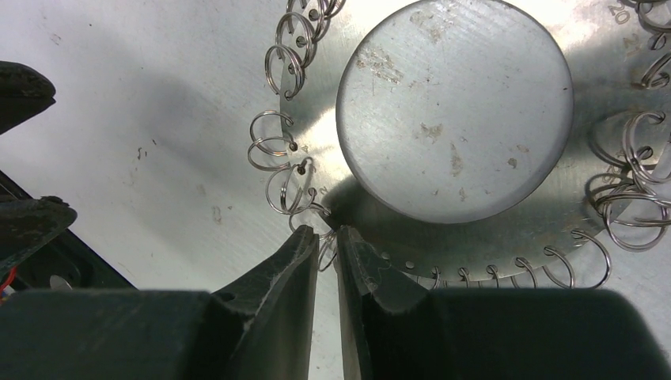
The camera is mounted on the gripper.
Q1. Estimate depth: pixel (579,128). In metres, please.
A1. 0.117 metres

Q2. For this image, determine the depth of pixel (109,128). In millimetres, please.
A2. 210 millimetres

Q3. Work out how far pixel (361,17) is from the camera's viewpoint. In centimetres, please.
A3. 13.4 centimetres

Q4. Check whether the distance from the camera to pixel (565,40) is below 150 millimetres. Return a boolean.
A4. true

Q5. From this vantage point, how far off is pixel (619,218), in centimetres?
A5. 12.2 centimetres

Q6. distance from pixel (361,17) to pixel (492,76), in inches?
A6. 2.2 inches

